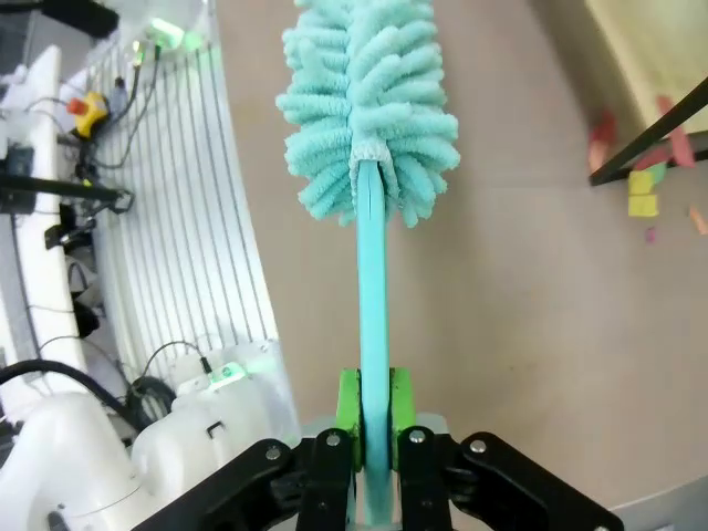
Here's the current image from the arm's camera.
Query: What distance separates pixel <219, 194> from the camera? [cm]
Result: Close to 66.0 cm.
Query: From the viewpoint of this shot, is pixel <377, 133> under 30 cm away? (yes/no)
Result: yes
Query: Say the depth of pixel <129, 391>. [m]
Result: Pixel <129, 391> sits about 0.738 m away.
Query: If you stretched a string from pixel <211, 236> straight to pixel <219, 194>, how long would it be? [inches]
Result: Straight line: 2.9 in.
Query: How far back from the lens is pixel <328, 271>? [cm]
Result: I'd estimate 45.6 cm.
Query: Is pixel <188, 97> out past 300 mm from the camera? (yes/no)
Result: yes
